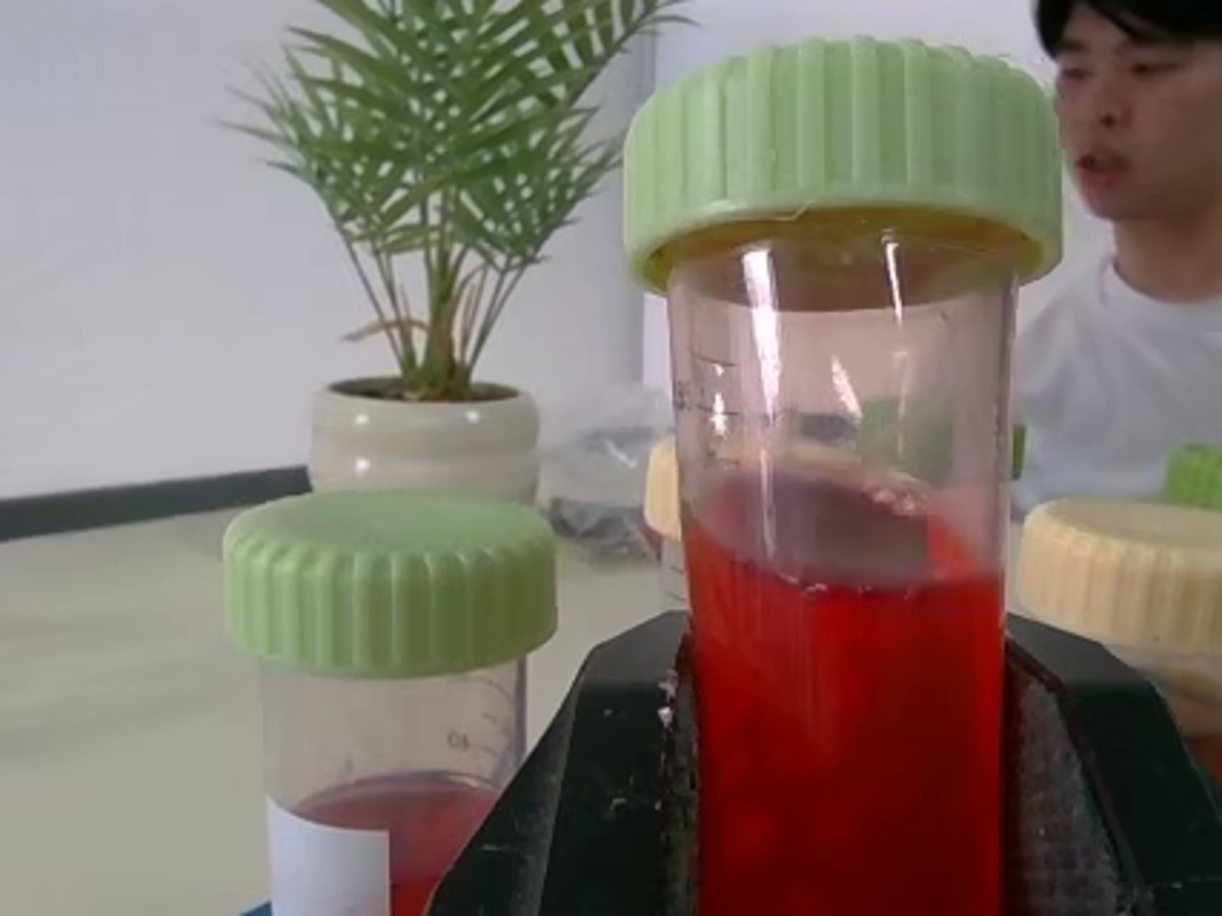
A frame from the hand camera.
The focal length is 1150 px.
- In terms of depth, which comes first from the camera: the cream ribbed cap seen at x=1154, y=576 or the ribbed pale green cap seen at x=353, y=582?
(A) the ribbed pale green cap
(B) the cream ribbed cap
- A
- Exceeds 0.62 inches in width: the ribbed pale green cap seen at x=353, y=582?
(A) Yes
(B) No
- A
